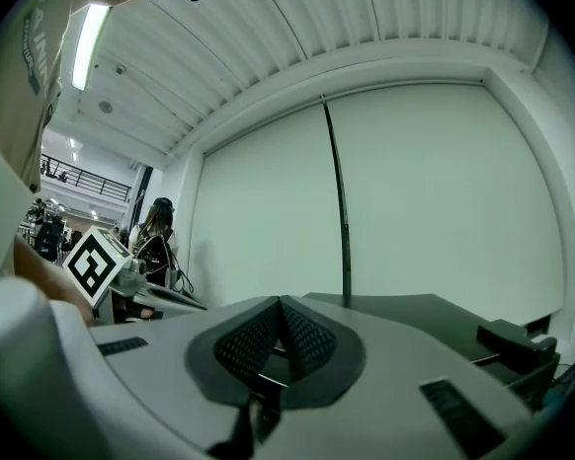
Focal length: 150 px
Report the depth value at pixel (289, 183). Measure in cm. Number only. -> 110.2
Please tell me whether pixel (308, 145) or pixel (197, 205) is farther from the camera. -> pixel (197, 205)
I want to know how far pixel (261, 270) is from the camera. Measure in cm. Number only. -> 106.5
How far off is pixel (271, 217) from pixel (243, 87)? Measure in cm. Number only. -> 153.7
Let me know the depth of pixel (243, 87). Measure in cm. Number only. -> 120.8
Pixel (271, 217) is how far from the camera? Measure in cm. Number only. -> 111.6
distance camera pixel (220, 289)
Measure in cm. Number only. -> 121.1
